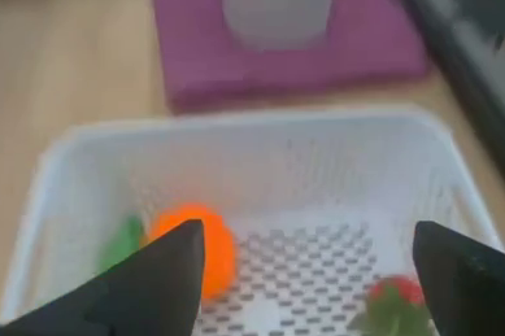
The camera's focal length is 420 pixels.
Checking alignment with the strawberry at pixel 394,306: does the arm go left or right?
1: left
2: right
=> 2
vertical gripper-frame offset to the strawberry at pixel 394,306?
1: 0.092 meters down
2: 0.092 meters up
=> 1
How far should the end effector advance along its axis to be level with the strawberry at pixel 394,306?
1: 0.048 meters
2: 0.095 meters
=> 2
